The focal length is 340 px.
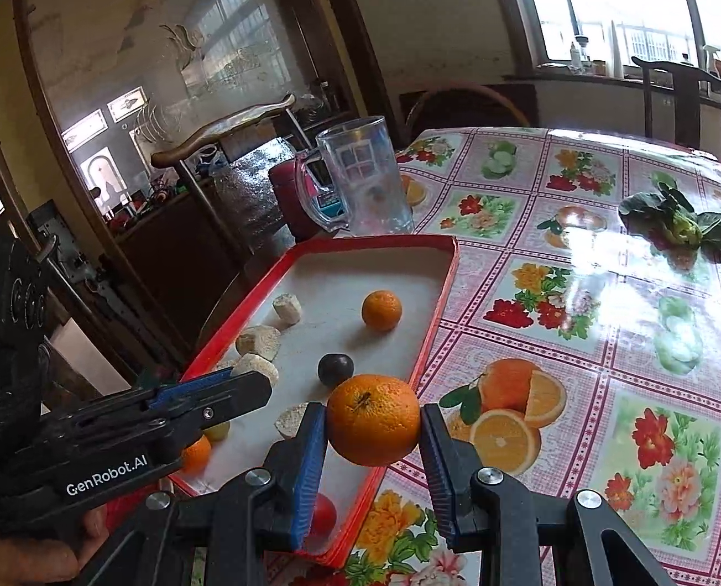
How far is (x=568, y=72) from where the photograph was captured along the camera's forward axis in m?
1.079

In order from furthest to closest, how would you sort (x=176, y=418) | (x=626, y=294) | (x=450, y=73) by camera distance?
(x=450, y=73) → (x=626, y=294) → (x=176, y=418)

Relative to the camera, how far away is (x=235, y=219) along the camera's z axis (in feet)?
2.502

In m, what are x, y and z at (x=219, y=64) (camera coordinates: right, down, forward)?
(-0.618, -1.017, 1.151)

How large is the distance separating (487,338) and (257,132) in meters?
0.808

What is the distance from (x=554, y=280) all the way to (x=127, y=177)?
149.3 cm

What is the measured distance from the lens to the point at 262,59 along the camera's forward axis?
1.278 meters

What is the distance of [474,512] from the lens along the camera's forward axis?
6.5cm

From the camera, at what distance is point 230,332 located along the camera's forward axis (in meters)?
0.330

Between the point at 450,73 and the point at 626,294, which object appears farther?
the point at 450,73

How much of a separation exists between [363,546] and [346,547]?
17mm

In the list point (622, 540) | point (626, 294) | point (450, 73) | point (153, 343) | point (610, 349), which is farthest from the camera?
point (450, 73)

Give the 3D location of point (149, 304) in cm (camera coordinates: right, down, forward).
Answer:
(-78.4, 2.5, 108.8)

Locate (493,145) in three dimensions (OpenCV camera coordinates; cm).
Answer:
(20.1, -23.1, 46.1)

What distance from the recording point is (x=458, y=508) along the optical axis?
66mm

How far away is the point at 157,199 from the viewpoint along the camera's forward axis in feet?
3.563

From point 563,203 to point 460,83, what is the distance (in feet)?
5.069

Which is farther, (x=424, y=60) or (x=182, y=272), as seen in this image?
(x=424, y=60)

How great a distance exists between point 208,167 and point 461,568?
1.346m

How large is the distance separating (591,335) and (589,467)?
0.357ft

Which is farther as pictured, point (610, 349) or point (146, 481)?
point (610, 349)

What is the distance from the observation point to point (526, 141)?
1.438ft

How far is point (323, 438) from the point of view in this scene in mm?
104
